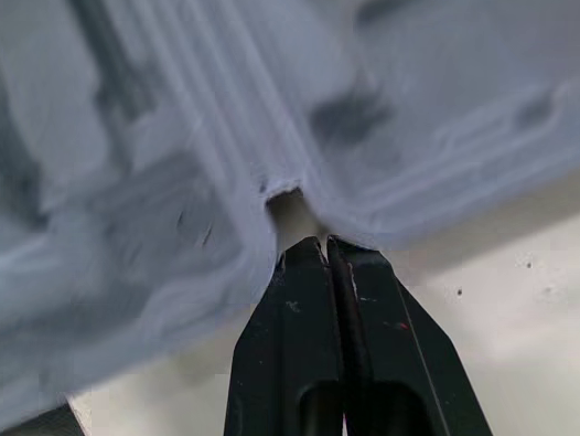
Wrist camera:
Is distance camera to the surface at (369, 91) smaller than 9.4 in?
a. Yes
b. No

a

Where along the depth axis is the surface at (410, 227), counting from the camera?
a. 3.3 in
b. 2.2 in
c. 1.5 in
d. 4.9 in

a

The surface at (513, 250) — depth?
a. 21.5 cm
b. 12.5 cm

b

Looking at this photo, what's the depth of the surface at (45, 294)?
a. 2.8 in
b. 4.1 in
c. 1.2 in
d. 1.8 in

b

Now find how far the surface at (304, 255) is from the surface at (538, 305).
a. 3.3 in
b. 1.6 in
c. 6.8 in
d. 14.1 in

a

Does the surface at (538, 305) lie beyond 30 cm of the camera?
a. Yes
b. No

b

